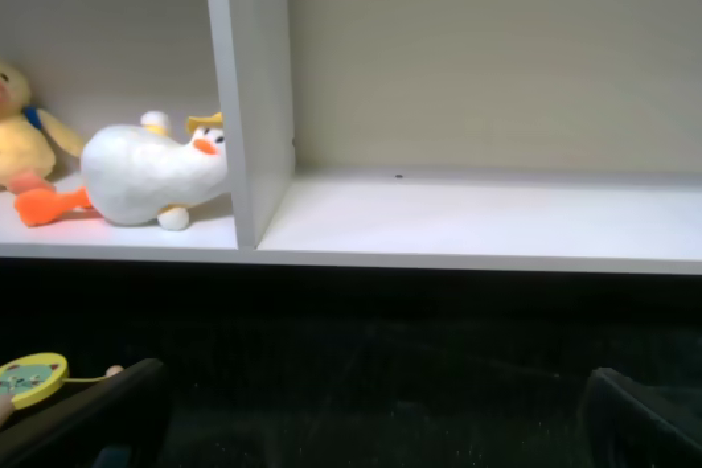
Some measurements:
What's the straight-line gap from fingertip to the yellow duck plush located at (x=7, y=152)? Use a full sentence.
The yellow duck plush located at (x=7, y=152) is located 17.0 inches from the end effector's fingertips.
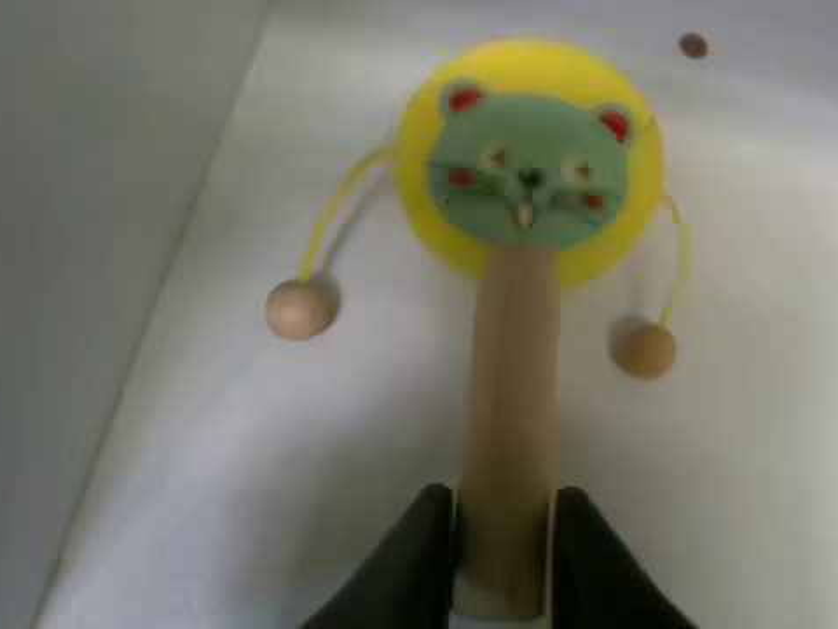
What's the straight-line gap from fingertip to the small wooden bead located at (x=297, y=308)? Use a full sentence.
The small wooden bead located at (x=297, y=308) is located 2.2 inches from the end effector's fingertips.
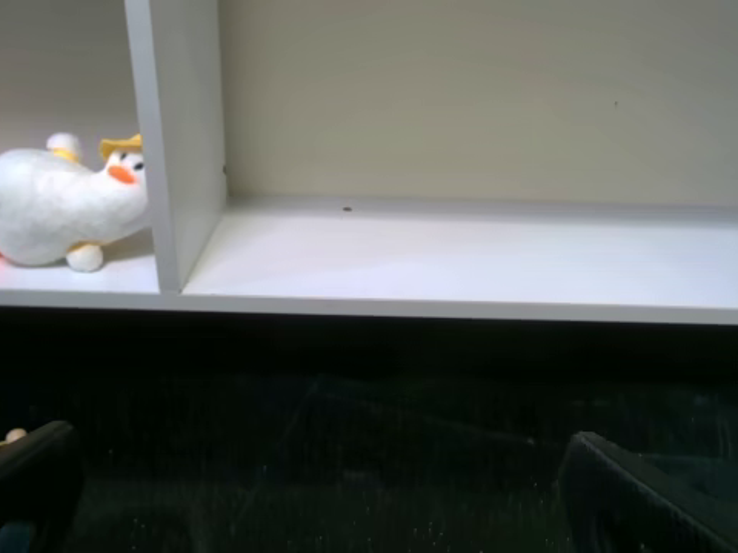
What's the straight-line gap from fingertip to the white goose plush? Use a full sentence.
The white goose plush is located 11.2 inches from the end effector's fingertips.
